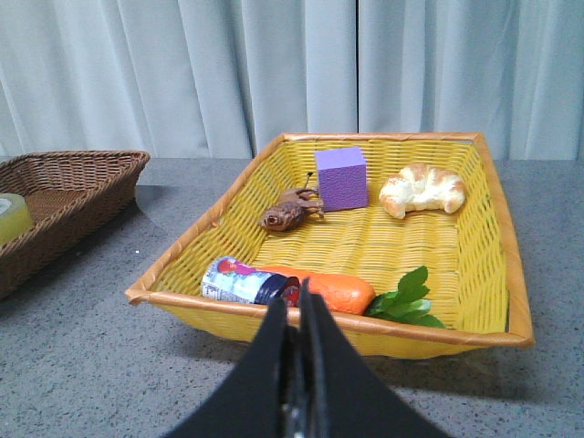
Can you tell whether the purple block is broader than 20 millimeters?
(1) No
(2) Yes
(2)
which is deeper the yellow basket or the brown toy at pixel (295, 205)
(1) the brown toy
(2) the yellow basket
(1)
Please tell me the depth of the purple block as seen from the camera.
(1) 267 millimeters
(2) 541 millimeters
(2)
